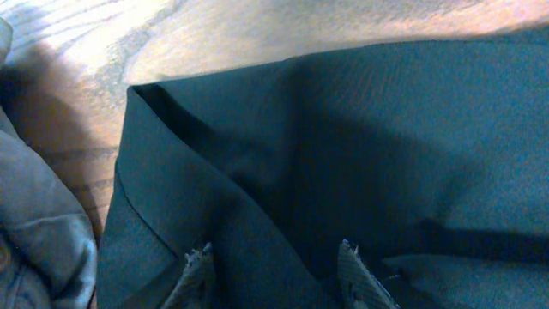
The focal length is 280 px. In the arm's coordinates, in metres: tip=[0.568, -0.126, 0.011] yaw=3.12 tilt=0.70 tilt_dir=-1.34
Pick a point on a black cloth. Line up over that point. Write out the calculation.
Black cloth: pixel (372, 145)
Spot straight below the gripper: (278, 250)
Offset right in the picture ≈ 0.035 m
Offset up in the picture ≈ 0.039 m
Picture right, in the arm's axes = (cos(yaw), sin(yaw)) = (cos(3.12), sin(3.12)) = (-1.000, 0.022)
Picture up, in the arm's axes = (-sin(yaw), cos(yaw)) = (-0.022, -1.000)
Move = offset right × picture right + offset up × picture up = 0.035 × (-1.000, 0.022) + 0.039 × (-0.022, -1.000) = (-0.036, -0.038) m
Target = tip + move = (0.568, -0.126) + (-0.036, -0.038) = (0.532, -0.164) m
Distance to move = √((-0.036)² + (-0.038)²) = 0.052 m
Lined up before moving (within 0.02 m)? 0.052 ≥ 0.02, so no
